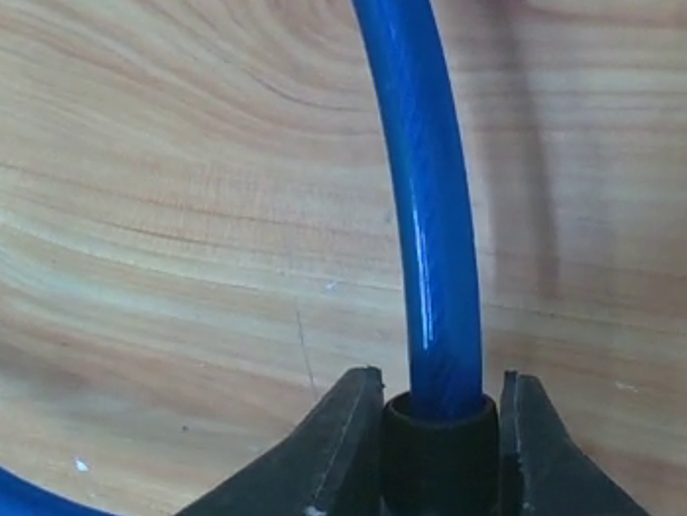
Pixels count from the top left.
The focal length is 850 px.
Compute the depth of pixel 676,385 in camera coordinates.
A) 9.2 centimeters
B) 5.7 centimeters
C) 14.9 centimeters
C)
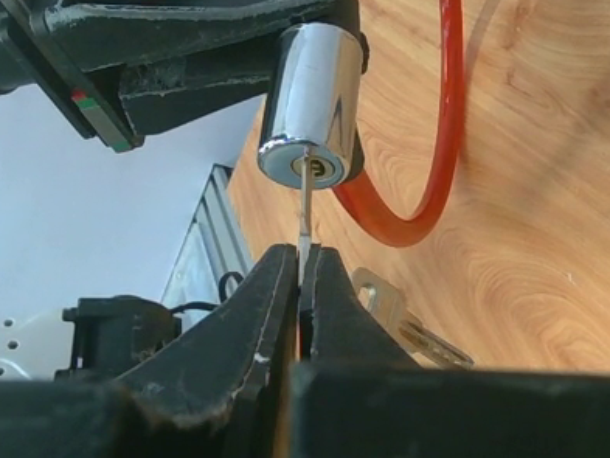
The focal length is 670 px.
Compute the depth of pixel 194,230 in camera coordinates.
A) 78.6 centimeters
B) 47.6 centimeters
A)
